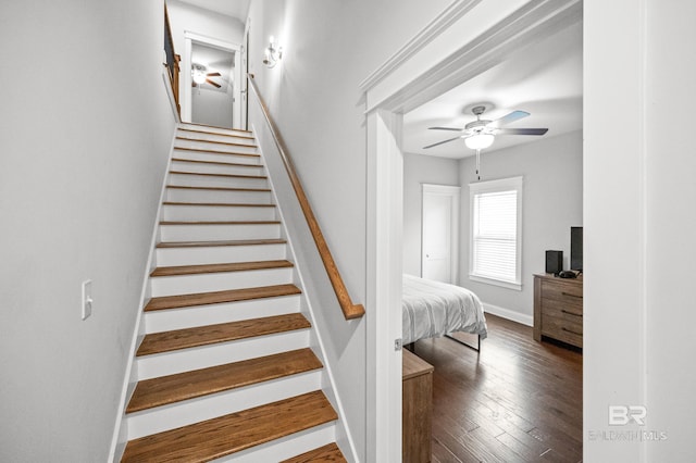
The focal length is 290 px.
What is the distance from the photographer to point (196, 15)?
4918mm

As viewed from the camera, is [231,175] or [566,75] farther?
[231,175]

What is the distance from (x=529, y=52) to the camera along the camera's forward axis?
209cm

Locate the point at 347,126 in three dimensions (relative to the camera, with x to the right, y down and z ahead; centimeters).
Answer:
(0, -55, 153)

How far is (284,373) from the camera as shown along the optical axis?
171 centimetres

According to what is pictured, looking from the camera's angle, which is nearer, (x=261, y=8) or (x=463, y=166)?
(x=261, y=8)

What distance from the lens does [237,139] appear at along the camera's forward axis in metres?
4.26

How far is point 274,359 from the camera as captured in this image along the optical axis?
6.08ft

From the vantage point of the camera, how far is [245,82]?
219 inches

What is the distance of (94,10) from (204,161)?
2.21 m

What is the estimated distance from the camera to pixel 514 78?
2.47 metres

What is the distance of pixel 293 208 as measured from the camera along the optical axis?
2475mm

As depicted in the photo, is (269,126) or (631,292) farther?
(269,126)

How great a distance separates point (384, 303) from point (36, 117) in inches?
49.6

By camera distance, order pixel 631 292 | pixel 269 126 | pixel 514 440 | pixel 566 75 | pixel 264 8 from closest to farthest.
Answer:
pixel 631 292 < pixel 514 440 < pixel 566 75 < pixel 269 126 < pixel 264 8

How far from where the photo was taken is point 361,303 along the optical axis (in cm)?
143

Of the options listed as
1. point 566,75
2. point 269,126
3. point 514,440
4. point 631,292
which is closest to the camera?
point 631,292

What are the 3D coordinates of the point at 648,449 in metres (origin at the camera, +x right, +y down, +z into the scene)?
(0.53, 0.39, 0.52)

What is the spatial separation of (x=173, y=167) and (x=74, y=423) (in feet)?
8.88

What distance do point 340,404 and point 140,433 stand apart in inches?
38.9

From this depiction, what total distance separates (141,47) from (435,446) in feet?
11.1

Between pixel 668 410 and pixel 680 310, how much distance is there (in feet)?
0.57

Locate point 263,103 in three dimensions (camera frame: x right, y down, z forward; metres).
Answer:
(-0.97, -1.46, 3.35)
